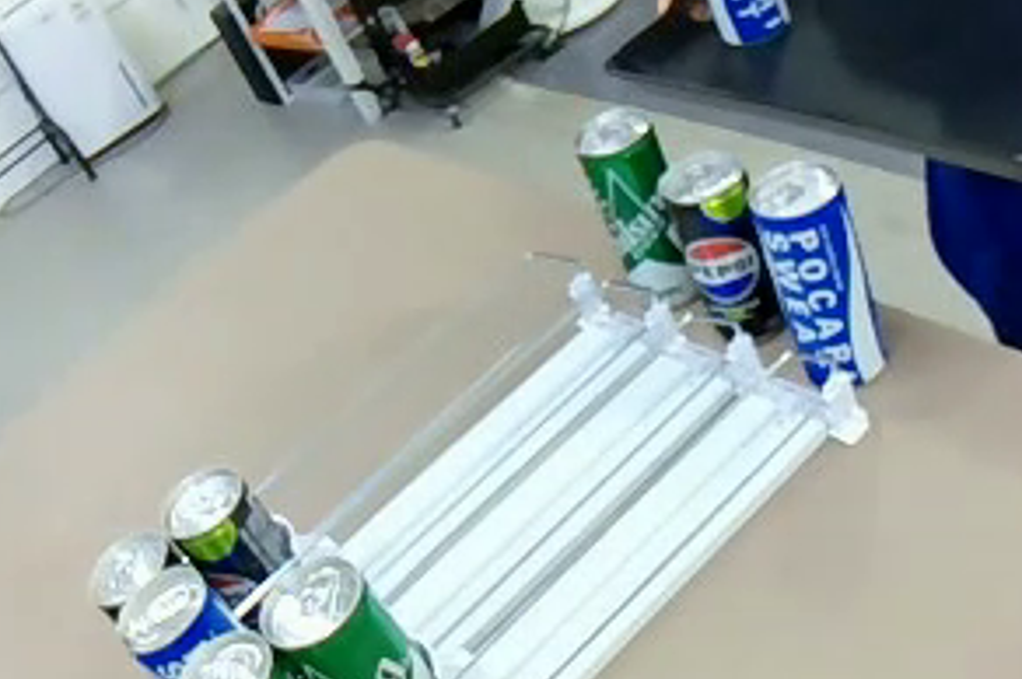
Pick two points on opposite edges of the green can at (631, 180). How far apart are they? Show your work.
True span ≈ 13.0 cm
Opposite edges: (605, 112), (676, 294)
Apparent span = √((676 − 605)² + (294 − 112)²) = 195 px
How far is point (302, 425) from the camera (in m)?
0.901
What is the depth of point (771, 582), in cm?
65.8
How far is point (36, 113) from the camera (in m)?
3.699
